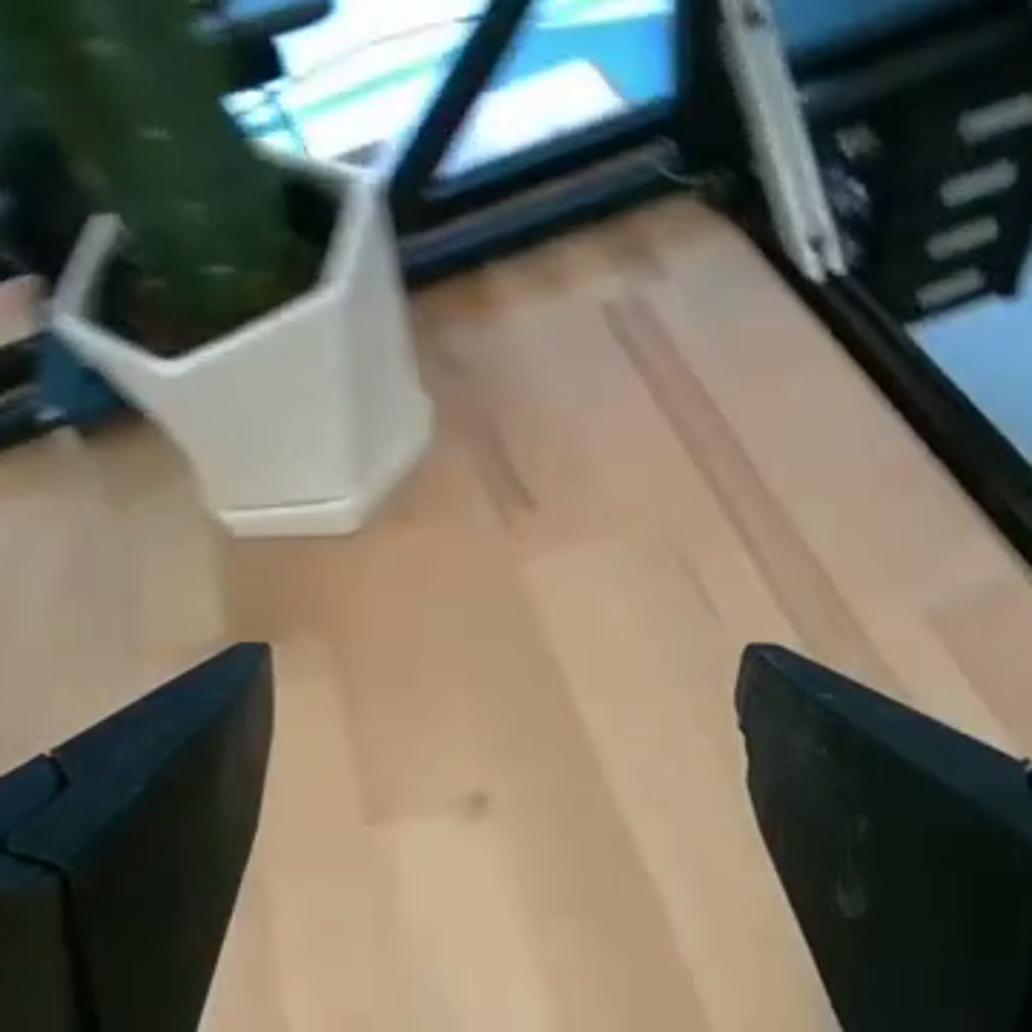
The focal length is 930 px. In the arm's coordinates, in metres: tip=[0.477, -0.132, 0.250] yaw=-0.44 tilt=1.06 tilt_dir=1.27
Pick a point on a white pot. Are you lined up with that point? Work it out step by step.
White pot: pixel (253, 342)
Going straight down, the gripper lands: below the image
Offset right in the image ≈ -0.109 m
Offset up in the image ≈ 0.232 m
Image right, in the arm's axes = (cos(yaw), sin(yaw)) = (cos(-0.44), sin(-0.44)) = (0.905, -0.426)
Image up, in the arm's axes = (-sin(yaw), cos(yaw)) = (0.426, 0.905)
Move = offset right × image right + offset up × image up = -0.109 × (0.905, -0.426) + 0.232 × (0.426, 0.905) = (0.000, 0.256) m
New position = tip + move = (0.477, -0.132) + (0.000, 0.256) = (0.477, 0.124) m
Length of the move = √(0.000² + 0.256²) = 0.256 m
Lined up (within 0.02 m)? 0.256 ≥ 0.02, so no
